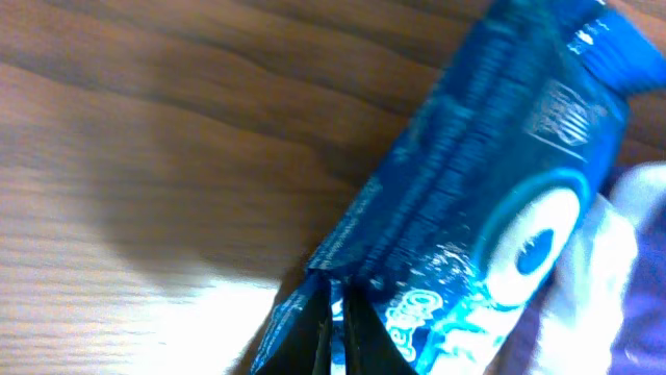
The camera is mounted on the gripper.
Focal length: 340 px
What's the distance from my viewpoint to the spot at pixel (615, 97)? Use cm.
8.7 cm

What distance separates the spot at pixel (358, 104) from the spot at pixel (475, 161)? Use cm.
3.2 cm

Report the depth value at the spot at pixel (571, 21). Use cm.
8.0 cm

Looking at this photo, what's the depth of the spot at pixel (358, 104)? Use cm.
8.2 cm

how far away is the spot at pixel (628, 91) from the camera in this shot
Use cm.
8.8 cm

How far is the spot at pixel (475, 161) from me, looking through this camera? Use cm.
8.3 cm

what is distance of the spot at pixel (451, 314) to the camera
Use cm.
9.1 cm

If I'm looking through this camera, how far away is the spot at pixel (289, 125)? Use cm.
8.1 cm

